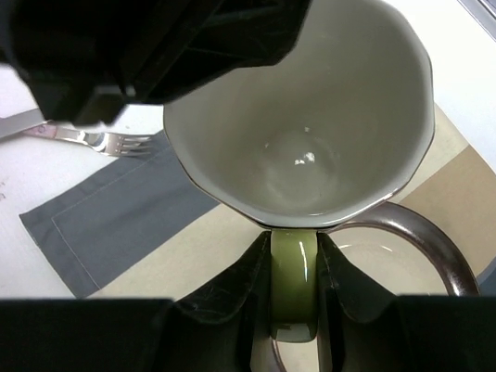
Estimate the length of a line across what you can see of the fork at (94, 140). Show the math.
Physical size: about 12.2 cm
Opposite edges: (22, 132), (149, 147)
Apparent size = sqrt((149 - 22)^2 + (147 - 132)^2) = 128 px
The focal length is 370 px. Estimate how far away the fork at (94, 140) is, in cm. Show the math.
Distance from the camera = focal length * physical size / apparent size = 370 * 12.2 / 128 = 35.3 cm
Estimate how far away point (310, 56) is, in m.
0.13
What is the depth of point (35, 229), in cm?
33.3
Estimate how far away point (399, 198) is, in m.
0.38
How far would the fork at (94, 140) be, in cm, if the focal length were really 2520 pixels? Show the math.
Distance from the camera = focal length * physical size / apparent size = 2520 * 12.2 / 128 = 240.2 cm
